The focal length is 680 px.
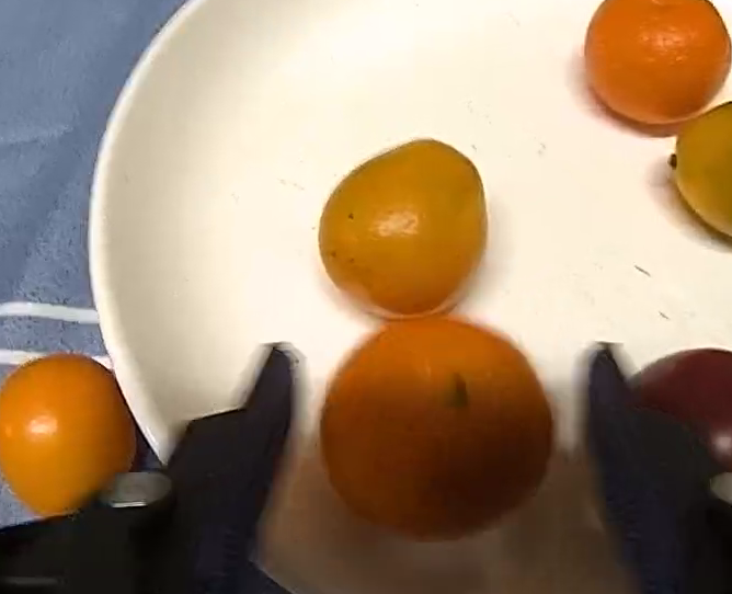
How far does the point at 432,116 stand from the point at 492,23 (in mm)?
48

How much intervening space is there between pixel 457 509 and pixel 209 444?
46mm

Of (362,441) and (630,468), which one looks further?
(362,441)

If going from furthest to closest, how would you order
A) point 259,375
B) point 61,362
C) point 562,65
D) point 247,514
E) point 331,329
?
point 562,65 → point 331,329 → point 61,362 → point 259,375 → point 247,514

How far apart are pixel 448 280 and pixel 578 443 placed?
0.160ft

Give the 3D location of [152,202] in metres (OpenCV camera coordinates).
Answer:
(-0.054, -0.022, 0.162)

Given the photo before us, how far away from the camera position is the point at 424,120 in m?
0.197

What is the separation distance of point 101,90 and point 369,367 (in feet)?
0.528

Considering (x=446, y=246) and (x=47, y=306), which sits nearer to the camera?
(x=446, y=246)

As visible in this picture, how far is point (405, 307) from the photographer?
148 mm

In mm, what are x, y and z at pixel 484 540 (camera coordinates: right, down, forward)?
(24, 52, 135)

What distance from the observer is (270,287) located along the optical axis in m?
0.171

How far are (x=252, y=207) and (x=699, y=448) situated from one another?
5.16 inches

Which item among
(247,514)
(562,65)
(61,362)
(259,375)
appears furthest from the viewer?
(562,65)

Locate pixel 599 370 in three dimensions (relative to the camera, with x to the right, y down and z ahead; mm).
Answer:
(39, 13, 110)

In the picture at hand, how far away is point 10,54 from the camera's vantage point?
0.765 ft

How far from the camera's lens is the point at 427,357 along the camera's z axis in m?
0.121

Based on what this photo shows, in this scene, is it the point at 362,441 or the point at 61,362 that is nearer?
the point at 362,441

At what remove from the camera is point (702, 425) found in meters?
0.108

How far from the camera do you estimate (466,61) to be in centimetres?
20.7

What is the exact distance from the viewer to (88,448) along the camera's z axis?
0.135 meters

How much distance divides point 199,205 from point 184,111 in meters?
0.028

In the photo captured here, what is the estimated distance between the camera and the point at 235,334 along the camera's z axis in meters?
0.158
